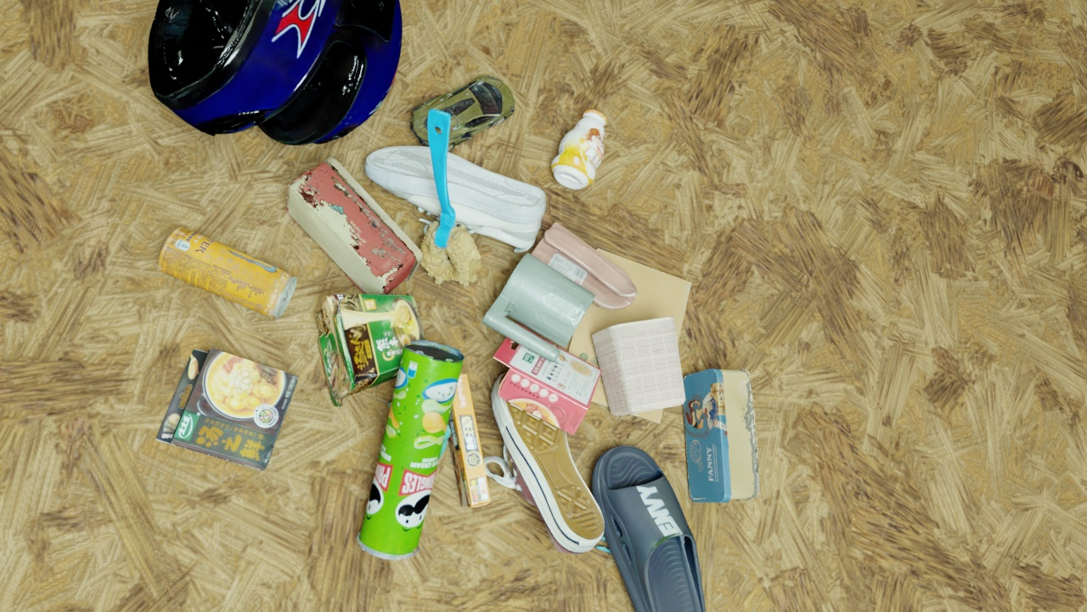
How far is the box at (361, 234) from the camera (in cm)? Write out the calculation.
Edge pixels: (302, 173), (404, 281)
Actual size ≈ 18.0 cm
Apparent size = √((404 - 302)² + (281 - 173)²) = 149 px
Focal length ≈ 780 px
Distance from the camera = focal length · actual size / apparent size = 780 · 18.0 / 149 = 94.2 cm
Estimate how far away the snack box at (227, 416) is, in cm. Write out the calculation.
Edge pixels: (175, 390), (282, 424)
Actual size ≈ 12.8 cm
Apparent size = √((282 - 175)² + (424 - 390)²) = 112 px
Distance from the camera = focal length · actual size / apparent size = 780 · 12.8 / 112 = 89.1 cm
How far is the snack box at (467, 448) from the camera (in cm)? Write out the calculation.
Edge pixels: (460, 374), (484, 505)
Actual size ≈ 15.9 cm
Apparent size = √((484 - 460)² + (505 - 374)²) = 133 px
Distance from the camera = focal length · actual size / apparent size = 780 · 15.9 / 133 = 93.2 cm
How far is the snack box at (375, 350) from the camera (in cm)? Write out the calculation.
Edge pixels: (339, 294), (339, 406)
Actual size ≈ 13.2 cm
Apparent size = 406 - 294 = 112 px
Distance from the camera = focal length · actual size / apparent size = 780 · 13.2 / 112 = 91.9 cm
